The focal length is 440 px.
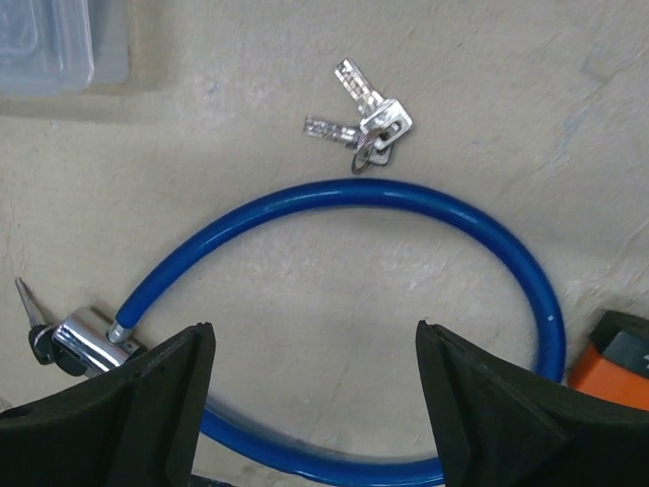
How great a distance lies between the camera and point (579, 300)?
7.72 inches

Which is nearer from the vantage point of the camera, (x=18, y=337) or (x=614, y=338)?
(x=614, y=338)

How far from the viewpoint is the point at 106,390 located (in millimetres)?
85

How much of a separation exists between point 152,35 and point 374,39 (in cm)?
10.0

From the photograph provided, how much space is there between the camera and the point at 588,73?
0.554 ft

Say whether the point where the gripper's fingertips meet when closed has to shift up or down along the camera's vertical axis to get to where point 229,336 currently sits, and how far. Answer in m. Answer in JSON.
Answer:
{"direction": "down", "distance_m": 0.023}

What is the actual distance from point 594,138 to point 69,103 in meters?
0.239

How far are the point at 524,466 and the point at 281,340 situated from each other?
0.172 meters

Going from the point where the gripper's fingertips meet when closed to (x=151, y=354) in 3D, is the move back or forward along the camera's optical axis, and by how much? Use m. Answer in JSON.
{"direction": "back", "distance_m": 0.037}

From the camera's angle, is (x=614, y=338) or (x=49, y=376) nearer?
(x=614, y=338)

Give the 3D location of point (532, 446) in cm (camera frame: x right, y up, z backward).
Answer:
(3.4, -3.3, -7.0)

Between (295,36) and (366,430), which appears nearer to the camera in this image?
(295,36)

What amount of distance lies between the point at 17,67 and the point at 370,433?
0.239 metres

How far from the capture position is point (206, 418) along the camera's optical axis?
0.818 ft

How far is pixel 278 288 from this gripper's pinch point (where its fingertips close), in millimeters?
80

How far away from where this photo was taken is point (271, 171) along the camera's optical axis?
0.677 ft

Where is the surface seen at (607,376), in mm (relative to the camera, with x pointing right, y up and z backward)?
(119, -56, -184)

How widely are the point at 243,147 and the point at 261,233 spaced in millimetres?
42

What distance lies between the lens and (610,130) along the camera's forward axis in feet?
0.569

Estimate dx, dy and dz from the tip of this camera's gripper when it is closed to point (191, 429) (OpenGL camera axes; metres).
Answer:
(-0.035, -0.024, 0.025)

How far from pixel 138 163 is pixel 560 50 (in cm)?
19.3

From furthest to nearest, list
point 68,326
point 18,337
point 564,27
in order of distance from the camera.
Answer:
point 18,337 > point 68,326 > point 564,27

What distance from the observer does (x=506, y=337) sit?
208mm

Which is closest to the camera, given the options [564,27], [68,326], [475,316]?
[564,27]

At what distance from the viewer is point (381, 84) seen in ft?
0.607

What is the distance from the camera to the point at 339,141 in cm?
19.5

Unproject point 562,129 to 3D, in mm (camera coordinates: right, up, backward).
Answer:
(95, 46, -177)
